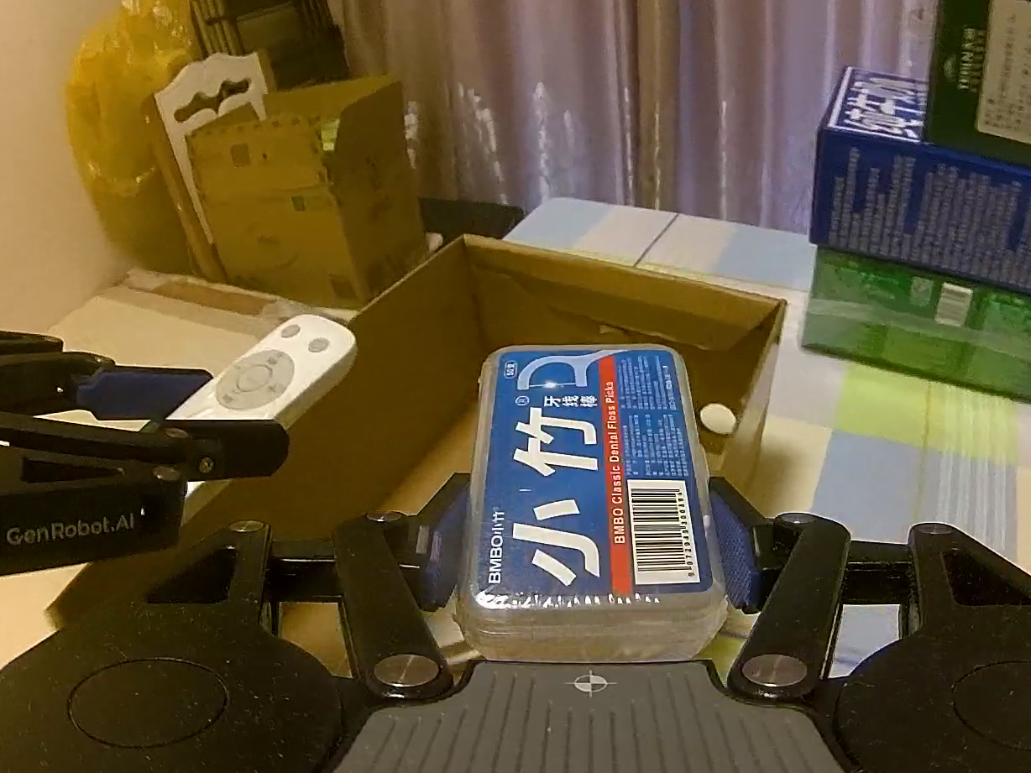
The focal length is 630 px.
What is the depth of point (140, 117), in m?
1.046
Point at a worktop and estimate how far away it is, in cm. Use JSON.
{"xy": [970, 430], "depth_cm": 40.7}
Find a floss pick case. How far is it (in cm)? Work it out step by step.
Position in the image: (592, 481)
Opposite edges: (470, 505), (712, 502)
Size in the image = √((712 - 470)² + (505 - 502)²) = 242 px
Actual size ≈ 4.8 cm
Distance = focal length × actual size / size in the image = 630 × 4.8 / 242 = 12.5 cm
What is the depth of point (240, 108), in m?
1.211
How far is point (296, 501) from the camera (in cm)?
31.6
